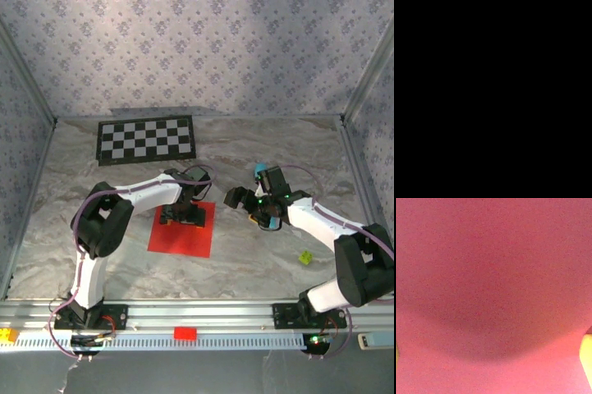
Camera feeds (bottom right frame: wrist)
Question: Are the gripper fingertips closer than 0.8 inches to the paper at (482,249)?
Answer: no

